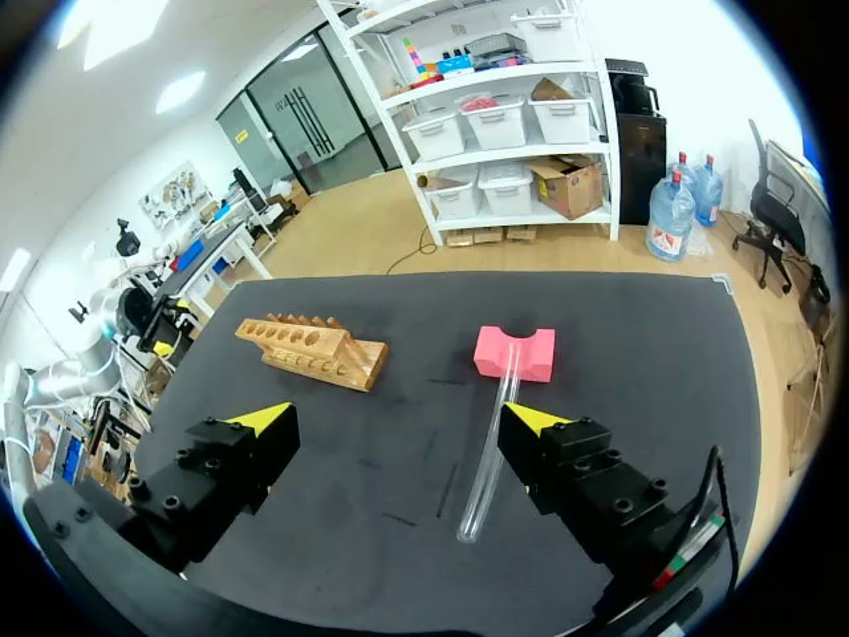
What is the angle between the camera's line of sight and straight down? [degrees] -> 44
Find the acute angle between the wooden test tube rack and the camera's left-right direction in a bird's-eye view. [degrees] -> 17
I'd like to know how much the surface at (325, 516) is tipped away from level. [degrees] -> 0
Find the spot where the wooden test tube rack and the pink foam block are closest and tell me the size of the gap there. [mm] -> 123
